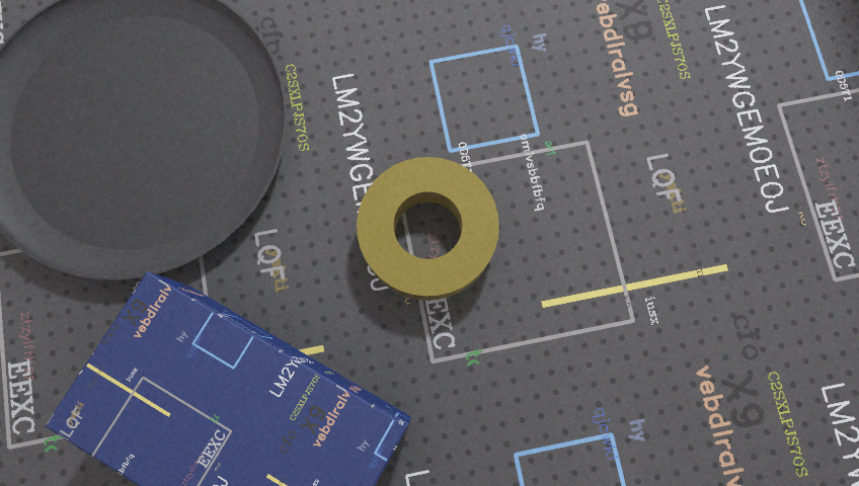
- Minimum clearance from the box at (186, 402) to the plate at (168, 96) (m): 0.008 m
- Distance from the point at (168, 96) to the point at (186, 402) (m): 0.161 m
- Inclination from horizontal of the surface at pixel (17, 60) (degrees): 23°
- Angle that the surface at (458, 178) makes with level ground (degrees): 0°
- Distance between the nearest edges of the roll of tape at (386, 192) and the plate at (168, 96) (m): 0.046 m
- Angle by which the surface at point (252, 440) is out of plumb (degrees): 90°
